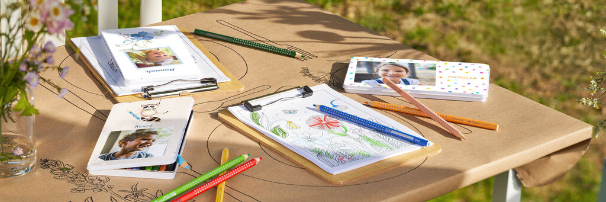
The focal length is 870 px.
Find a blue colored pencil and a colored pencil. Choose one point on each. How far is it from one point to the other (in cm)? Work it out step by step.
Blue colored pencil: at (373, 125), depth ≈ 107.6 cm
Colored pencil: at (442, 115), depth ≈ 111.8 cm
Gap across the image ≈ 9.3 cm
Depth gap = 111.8 - 107.6 = 4.2 cm
Distance = √(gap across the image² + depth gap²) = √(9.3² + 4.2²) = 10.2 cm
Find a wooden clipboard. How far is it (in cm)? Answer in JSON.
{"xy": [313, 166], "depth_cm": 99.8}
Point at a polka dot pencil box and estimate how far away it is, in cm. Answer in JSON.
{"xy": [419, 77], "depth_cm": 121.1}
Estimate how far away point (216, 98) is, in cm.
116.1
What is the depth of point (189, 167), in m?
0.988
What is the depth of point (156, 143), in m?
1.013
